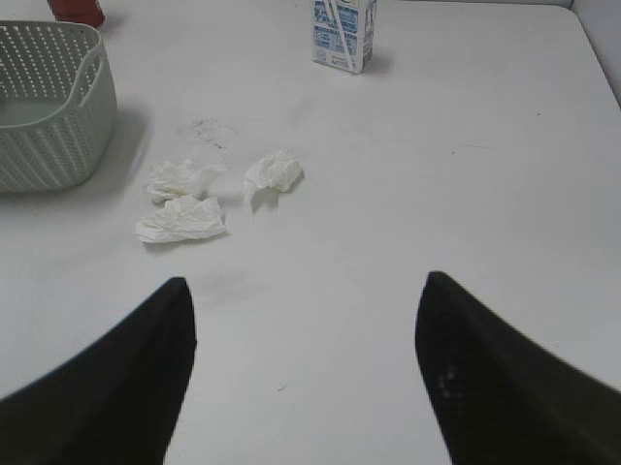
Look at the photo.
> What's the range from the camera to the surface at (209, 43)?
It's about 54.6 cm away.
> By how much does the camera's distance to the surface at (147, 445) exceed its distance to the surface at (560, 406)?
Around 2.4 cm deeper.
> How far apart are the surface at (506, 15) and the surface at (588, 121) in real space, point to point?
Best guess: 18.9 cm.
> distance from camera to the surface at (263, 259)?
Approximately 35.9 cm.
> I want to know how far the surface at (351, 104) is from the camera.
Approximately 47.0 cm.
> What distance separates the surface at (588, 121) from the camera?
Somewhere near 44.2 cm.
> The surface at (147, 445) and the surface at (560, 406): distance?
Just about 7.1 cm.
